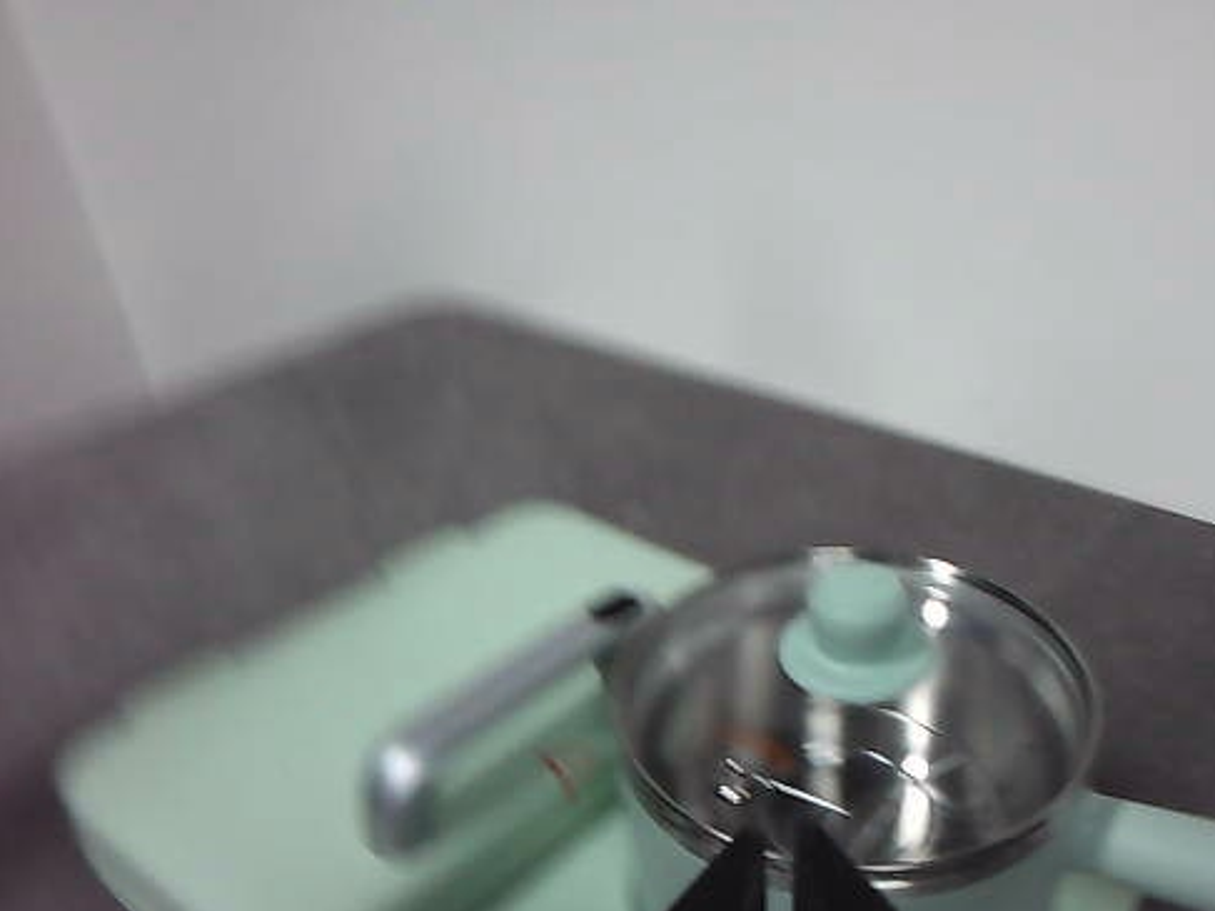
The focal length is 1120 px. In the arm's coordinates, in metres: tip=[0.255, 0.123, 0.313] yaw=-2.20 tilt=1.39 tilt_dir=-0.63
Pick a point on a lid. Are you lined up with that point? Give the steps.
Lid: at (844, 717)
Spot straight below the gripper: below the picture
Gap right in the picture ~ 0.019 m
Gap up in the picture ~ 0.190 m
Picture right, in the arm's axes = (cos(yaw), sin(yaw)) = (cos(-2.20), sin(-2.20)) = (-0.589, -0.808)
Picture up, in the arm's axes = (-sin(yaw), cos(yaw)) = (0.808, -0.589)
Move = gap right * picture right + gap up * picture up = 0.019 * (-0.589, -0.808) + 0.190 * (0.808, -0.589) = (0.142, -0.127) m
New position = tip + move = (0.255, 0.123) + (0.142, -0.127) = (0.397, -0.004) m
Distance to move = sqrt(0.142**2 + (-0.127)**2) = 0.191 m
Lined up (within 0.02 m)? 0.191 >= 0.02, so no
